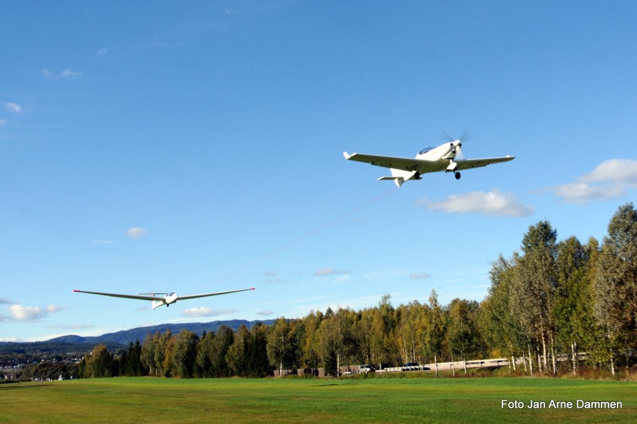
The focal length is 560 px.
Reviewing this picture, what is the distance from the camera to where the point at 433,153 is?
33.1 metres

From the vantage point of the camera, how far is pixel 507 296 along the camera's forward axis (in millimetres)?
76688

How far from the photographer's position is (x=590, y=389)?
37719 mm

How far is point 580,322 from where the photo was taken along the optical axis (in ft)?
198

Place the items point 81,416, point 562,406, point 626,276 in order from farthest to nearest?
point 626,276, point 81,416, point 562,406

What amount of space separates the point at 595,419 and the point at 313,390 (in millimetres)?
36899

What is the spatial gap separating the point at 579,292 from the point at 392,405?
4168 centimetres

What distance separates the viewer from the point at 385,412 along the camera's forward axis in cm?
2756

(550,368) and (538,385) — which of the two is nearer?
(538,385)

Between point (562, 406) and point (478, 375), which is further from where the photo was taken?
point (478, 375)

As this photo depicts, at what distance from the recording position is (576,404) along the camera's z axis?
90.2 feet

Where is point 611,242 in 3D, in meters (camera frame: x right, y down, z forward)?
(30.09, 3.13, 57.69)

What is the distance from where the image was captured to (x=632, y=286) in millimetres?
54438

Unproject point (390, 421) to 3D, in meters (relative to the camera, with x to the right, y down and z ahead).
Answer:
(3.04, 8.85, 23.80)

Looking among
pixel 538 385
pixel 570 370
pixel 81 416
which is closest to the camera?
pixel 81 416

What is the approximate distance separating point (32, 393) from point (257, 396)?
41626 mm

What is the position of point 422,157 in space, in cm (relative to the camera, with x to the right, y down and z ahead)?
(622, -327, 3356)

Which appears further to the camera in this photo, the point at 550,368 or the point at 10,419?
the point at 550,368

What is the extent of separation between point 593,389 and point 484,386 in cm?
1108

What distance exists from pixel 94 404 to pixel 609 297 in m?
47.4

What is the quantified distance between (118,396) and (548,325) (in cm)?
5158

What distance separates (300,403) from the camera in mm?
35719

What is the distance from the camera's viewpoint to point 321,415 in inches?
1070
